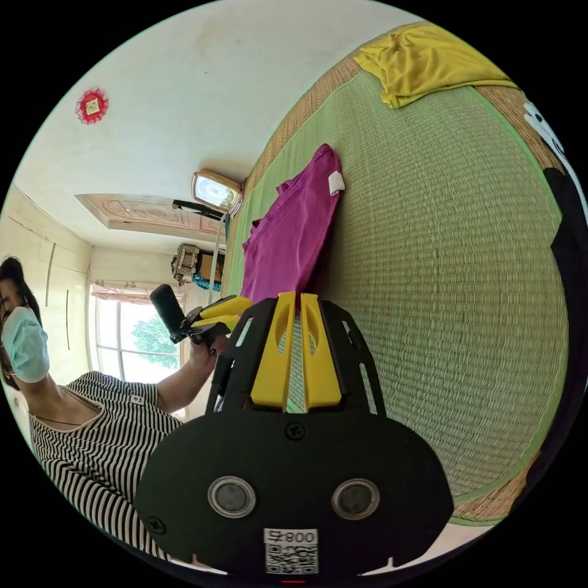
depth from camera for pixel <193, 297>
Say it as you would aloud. Three hundred seven centimetres.
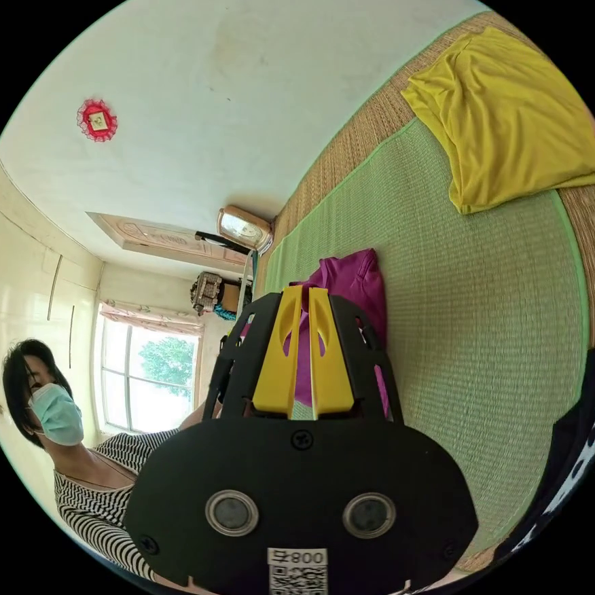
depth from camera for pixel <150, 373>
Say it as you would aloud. Two hundred ninety-five centimetres.
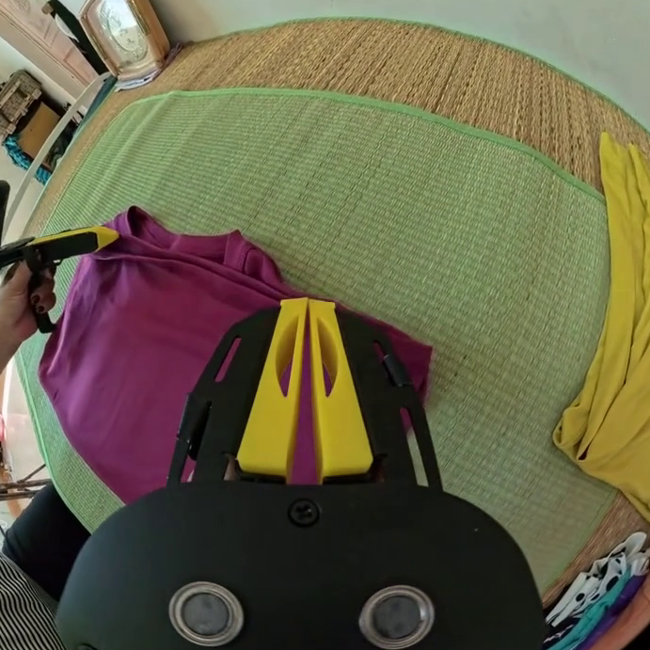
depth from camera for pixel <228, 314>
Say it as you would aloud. Twenty-six centimetres.
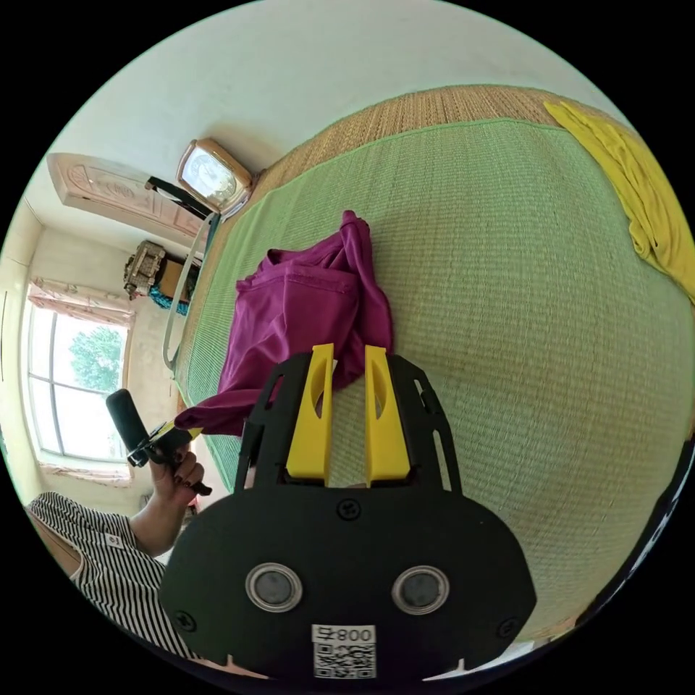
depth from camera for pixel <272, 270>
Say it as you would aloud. Thirty-six centimetres.
